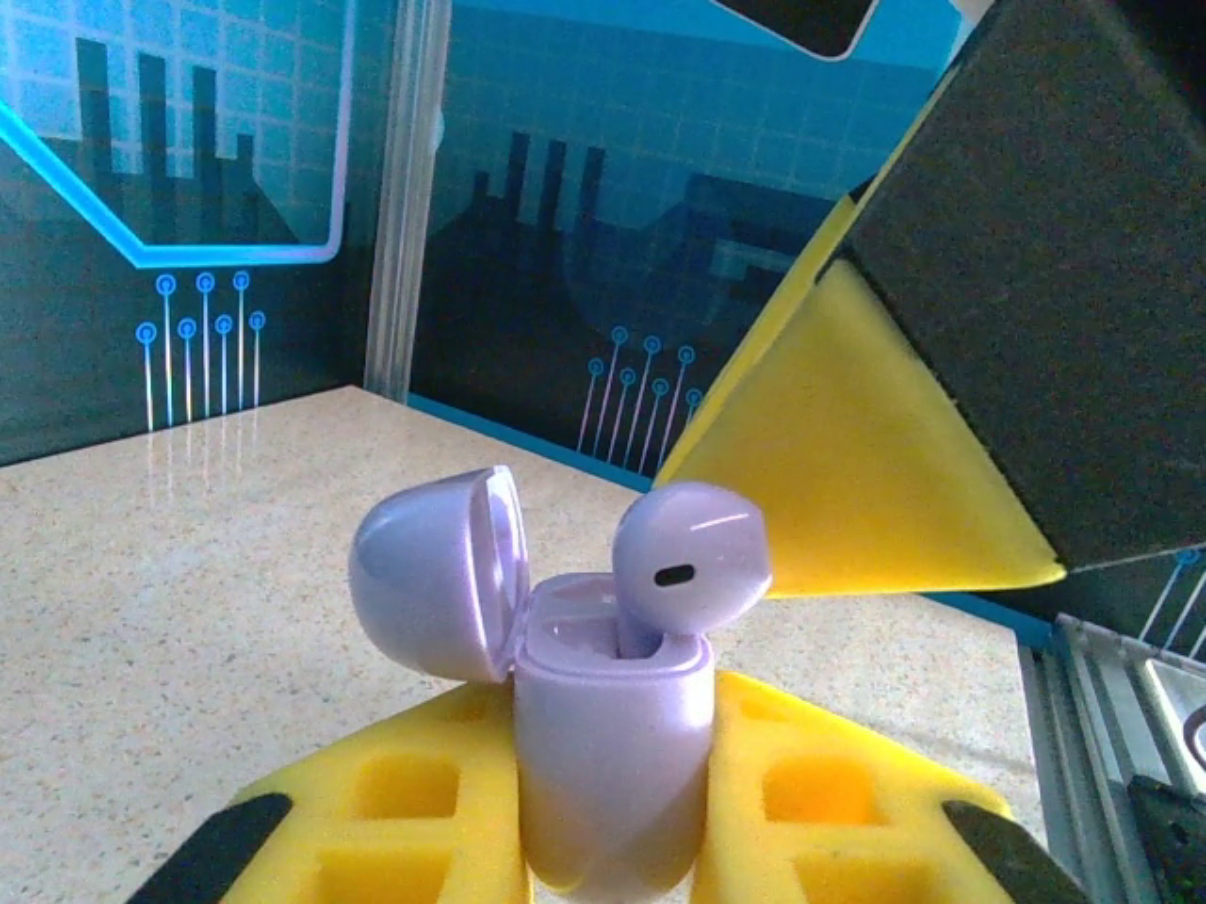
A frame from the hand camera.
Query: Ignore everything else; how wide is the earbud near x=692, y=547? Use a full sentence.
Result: Edge to edge, the earbud near x=692, y=547 spans 1.6 cm.
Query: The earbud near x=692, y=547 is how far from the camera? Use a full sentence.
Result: Along the camera's viewing axis, the earbud near x=692, y=547 is 7.3 cm out.
